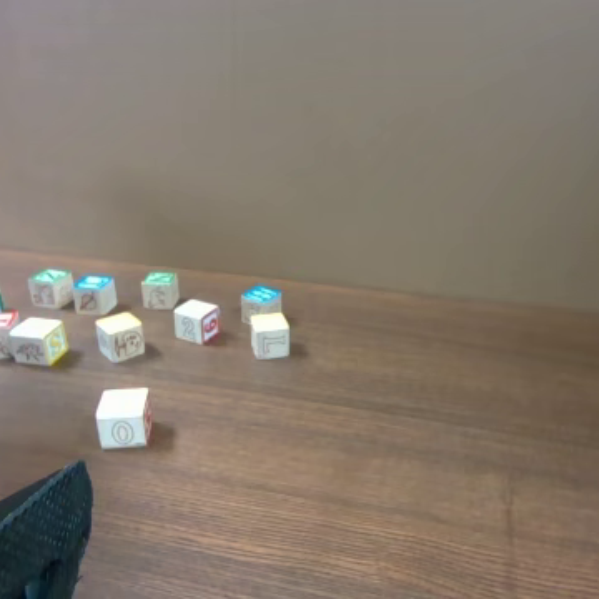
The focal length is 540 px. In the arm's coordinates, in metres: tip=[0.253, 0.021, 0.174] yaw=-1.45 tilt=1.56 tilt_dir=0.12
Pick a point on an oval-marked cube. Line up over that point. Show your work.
Oval-marked cube: pixel (122, 413)
Going straight down, the gripper lands: below the image
Error right in the image ≈ -0.146 m
Error up in the image ≈ 0.220 m
Image right, in the arm's axes = (cos(yaw), sin(yaw)) = (cos(-1.45), sin(-1.45)) = (0.121, -0.993)
Image up, in the arm's axes = (-sin(yaw), cos(yaw)) = (0.993, 0.121)
Move = error right × image right + error up × image up = -0.146 × (0.121, -0.993) + 0.220 × (0.993, 0.121) = (0.201, 0.172) m
Target = tip + move = (0.253, 0.021) + (0.201, 0.172) = (0.454, 0.193) m
Distance to move = √(0.201² + 0.172²) = 0.265 m
Lined up to begin with (within 0.02 m)? 0.265 ≥ 0.02, so no
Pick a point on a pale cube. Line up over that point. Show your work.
Pale cube: pixel (270, 331)
Going straight down, the gripper lands: below the image
Error right in the image ≈ -0.065 m
Error up in the image ≈ 0.350 m
Image right, in the arm's axes = (cos(yaw), sin(yaw)) = (cos(-1.45), sin(-1.45)) = (0.121, -0.993)
Image up, in the arm's axes = (-sin(yaw), cos(yaw)) = (0.993, 0.121)
Move = error right × image right + error up × image up = -0.065 × (0.121, -0.993) + 0.350 × (0.993, 0.121) = (0.340, 0.107) m
Target = tip + move = (0.253, 0.021) + (0.340, 0.107) = (0.593, 0.128) m
Distance to move = √(0.340² + 0.107²) = 0.356 m
Lined up to begin with (within 0.02 m)? 0.356 ≥ 0.02, so no
